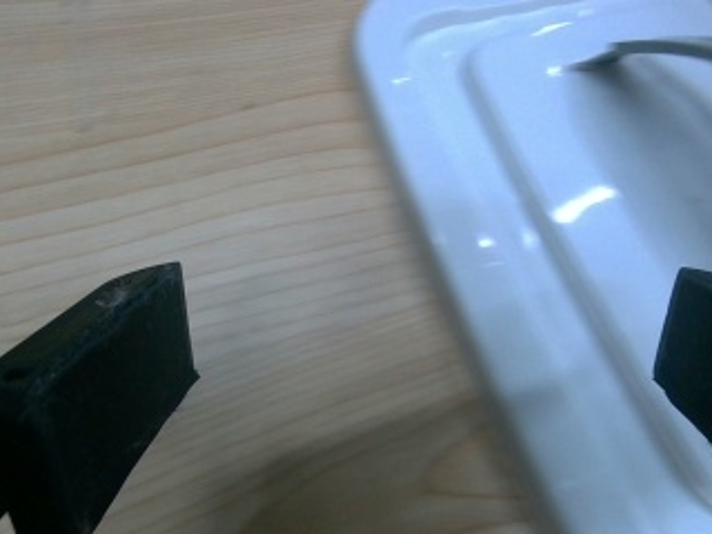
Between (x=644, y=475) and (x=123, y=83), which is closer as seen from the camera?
(x=644, y=475)

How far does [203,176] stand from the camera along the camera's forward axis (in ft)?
0.524

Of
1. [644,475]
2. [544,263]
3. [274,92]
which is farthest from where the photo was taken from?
[274,92]

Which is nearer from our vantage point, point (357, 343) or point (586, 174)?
point (357, 343)

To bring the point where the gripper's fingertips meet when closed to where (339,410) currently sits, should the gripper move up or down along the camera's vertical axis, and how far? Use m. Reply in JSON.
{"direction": "down", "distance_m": 0.031}

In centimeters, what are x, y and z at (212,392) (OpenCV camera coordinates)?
(-3.9, 3.4, 13.2)

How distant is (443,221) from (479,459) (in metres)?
0.070

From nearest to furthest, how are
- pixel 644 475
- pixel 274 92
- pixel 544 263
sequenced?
pixel 644 475
pixel 544 263
pixel 274 92

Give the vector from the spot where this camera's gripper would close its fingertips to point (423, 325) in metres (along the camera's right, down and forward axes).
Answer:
(0.005, 0.010, 0.027)

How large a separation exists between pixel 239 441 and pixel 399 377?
4.6cm

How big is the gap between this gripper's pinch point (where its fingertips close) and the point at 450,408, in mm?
37

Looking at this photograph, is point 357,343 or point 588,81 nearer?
point 357,343

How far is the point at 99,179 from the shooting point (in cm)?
15.9

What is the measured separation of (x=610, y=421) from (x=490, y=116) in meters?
0.104

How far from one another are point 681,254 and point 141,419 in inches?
6.23

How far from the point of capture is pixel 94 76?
17.7 cm

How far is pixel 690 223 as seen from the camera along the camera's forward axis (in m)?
0.154

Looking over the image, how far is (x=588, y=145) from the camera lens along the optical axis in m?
0.166

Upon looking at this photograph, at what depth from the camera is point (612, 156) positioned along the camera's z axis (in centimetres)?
16.4

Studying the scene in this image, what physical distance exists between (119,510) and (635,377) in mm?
141

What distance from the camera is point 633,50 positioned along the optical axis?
0.171 m

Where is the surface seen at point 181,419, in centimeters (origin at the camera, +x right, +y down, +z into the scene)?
(-4.6, 4.0, 12.9)

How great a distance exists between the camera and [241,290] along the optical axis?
0.473 feet

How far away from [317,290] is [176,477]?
0.061m

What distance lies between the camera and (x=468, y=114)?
164mm

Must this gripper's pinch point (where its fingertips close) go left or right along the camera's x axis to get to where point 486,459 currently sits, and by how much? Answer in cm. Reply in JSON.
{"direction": "right", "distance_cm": 1.9}

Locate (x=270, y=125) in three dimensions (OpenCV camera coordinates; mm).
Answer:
(-29, -49, 168)
